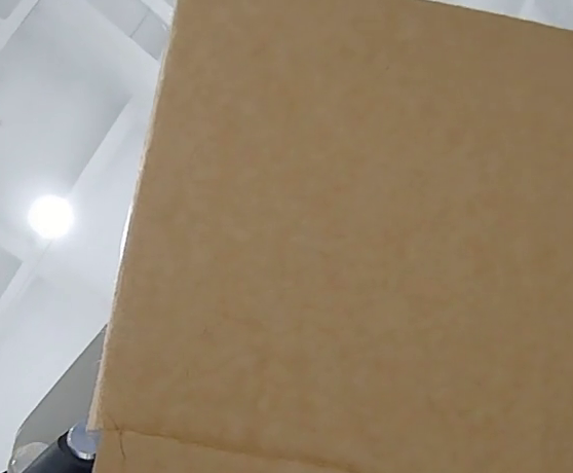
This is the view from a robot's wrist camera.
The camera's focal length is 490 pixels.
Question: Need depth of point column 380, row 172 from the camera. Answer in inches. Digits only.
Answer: 3.0

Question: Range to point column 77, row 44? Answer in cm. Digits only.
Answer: 316.2

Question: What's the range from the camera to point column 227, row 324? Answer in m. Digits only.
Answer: 0.060

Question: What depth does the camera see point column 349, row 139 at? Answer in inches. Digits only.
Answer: 3.0

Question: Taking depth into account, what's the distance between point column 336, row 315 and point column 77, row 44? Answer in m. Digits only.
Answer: 3.636

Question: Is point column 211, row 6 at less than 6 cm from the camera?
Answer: Nope

